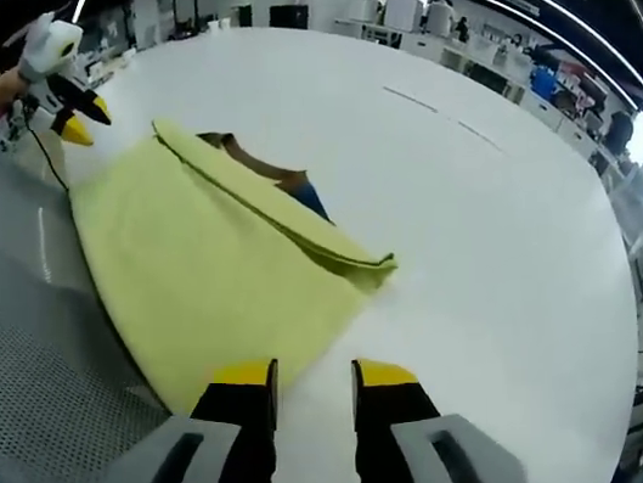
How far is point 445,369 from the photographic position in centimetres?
15.4

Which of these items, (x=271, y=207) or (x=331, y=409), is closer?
(x=331, y=409)

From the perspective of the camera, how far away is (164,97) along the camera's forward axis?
40.4 cm

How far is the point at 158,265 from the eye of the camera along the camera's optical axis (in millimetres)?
182

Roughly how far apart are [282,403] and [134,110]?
57.9 centimetres

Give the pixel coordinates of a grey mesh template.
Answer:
(16, 357)

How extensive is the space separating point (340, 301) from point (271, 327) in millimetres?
51

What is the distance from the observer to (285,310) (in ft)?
0.56

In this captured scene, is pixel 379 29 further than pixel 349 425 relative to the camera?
Yes

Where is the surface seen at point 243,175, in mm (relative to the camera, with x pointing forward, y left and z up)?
(239, 76, 65)

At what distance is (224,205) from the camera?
0.736ft

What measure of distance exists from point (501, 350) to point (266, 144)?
32.9 cm

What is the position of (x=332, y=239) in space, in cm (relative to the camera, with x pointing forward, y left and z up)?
(19.9, -0.8, 0.2)

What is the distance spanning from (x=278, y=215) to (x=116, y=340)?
0.576 feet

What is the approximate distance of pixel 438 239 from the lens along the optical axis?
8.89 inches

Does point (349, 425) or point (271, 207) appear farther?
point (271, 207)

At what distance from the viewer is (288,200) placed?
0.22 meters

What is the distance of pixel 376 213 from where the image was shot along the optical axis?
9.33 inches
